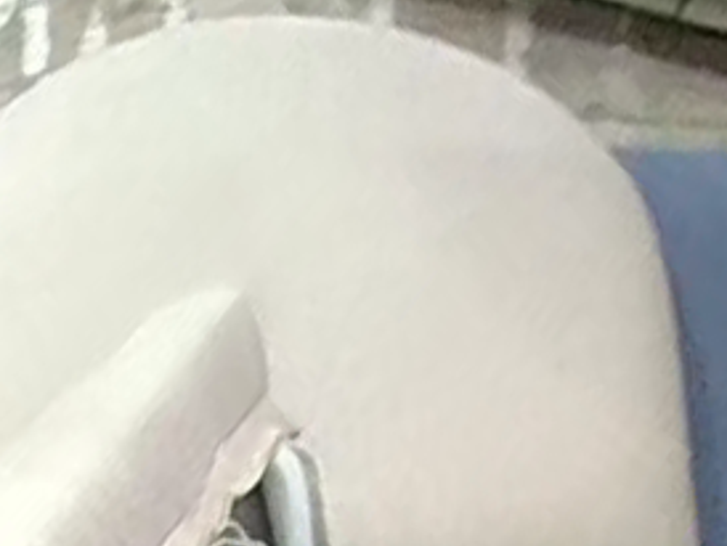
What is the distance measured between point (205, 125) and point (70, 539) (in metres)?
0.604

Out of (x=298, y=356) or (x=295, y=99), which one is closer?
(x=298, y=356)

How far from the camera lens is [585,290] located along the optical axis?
0.907 m

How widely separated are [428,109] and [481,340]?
172mm

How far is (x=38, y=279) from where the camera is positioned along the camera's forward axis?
2.897ft

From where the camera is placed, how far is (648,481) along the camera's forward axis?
0.862m

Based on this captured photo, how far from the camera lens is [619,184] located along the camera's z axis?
3.252 ft

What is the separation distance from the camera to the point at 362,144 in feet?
3.050

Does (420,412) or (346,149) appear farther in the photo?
(346,149)

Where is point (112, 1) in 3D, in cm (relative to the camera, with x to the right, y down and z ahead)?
(-39.1, -42.4, 246.1)

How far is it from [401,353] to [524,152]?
0.183 metres

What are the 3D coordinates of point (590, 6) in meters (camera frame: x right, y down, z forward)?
(0.339, -0.399, 2.406)

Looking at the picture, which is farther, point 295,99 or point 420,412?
point 295,99

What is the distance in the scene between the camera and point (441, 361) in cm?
85.2

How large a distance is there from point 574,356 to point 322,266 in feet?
0.487

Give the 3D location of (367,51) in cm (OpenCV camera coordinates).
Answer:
(0.2, -13.8, 99.3)

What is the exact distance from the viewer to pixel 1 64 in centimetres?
235.8

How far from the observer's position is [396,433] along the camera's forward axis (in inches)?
32.77

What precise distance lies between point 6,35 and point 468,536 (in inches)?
69.14

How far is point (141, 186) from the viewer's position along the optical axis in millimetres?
920

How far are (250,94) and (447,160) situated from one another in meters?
0.124
